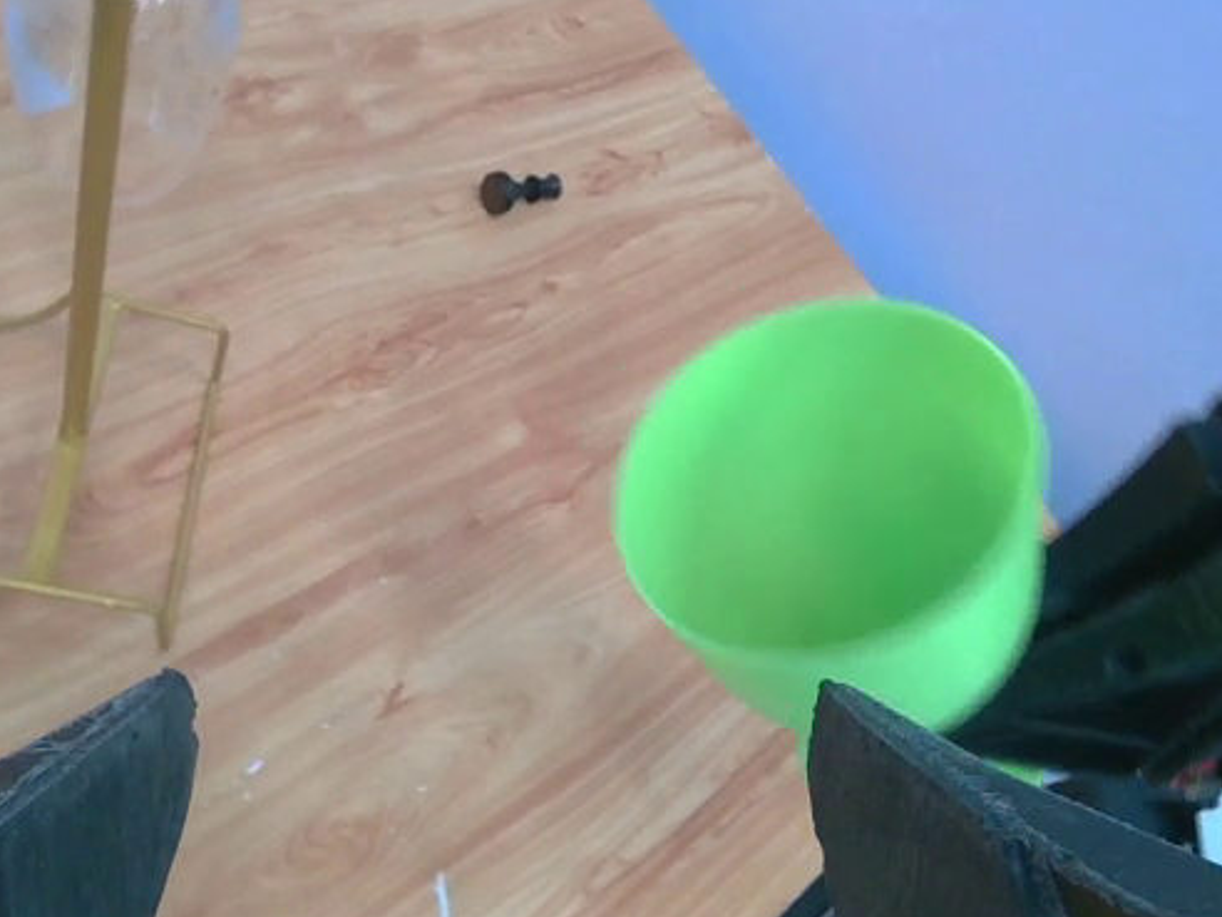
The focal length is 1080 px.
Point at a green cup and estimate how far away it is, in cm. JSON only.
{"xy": [833, 463], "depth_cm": 24.6}
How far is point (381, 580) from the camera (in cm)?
54.3
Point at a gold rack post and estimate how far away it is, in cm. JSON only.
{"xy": [95, 309], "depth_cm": 38.2}
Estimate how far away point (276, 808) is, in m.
0.48
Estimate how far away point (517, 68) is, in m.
0.74
